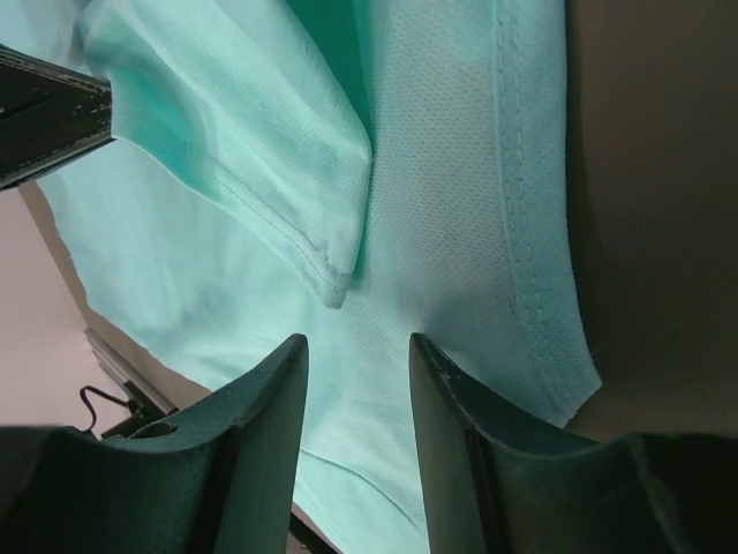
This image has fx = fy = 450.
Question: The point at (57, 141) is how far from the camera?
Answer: 19.3 cm

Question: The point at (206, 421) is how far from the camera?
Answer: 7.7 cm

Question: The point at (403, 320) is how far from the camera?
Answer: 15.3 cm

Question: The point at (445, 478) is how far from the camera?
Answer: 8.5 cm

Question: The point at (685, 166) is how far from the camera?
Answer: 8.2 cm

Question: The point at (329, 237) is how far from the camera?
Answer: 15.4 cm

